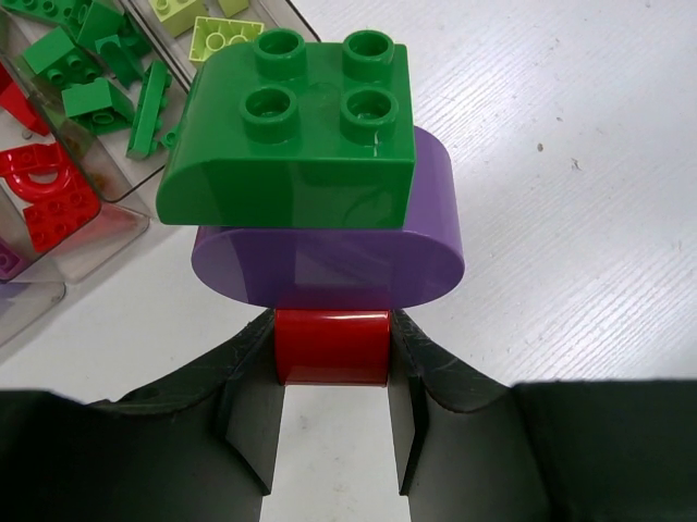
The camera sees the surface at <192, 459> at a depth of 2.4 in.
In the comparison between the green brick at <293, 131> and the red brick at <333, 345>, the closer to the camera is the green brick.
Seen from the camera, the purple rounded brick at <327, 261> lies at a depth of 3.7 in.
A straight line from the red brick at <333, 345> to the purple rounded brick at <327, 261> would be 1.3 in long.
